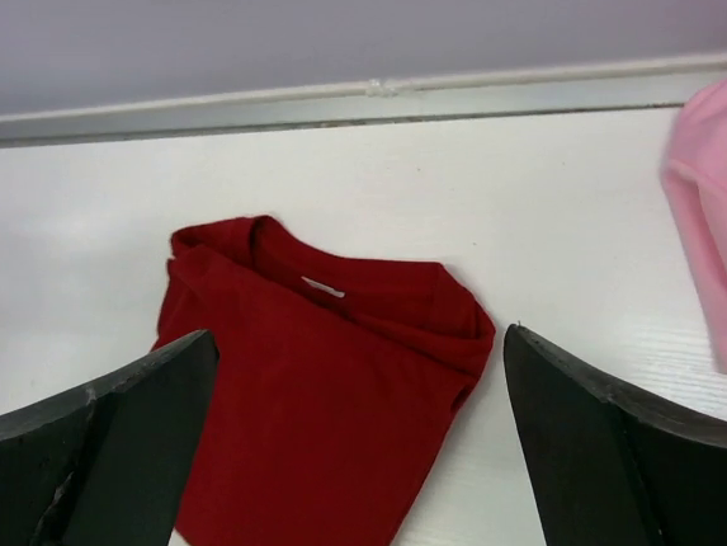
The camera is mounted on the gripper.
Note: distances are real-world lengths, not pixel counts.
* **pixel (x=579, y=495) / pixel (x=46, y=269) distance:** 54 cm
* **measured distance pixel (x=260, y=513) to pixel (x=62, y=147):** 42 cm
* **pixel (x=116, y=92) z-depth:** 46 cm
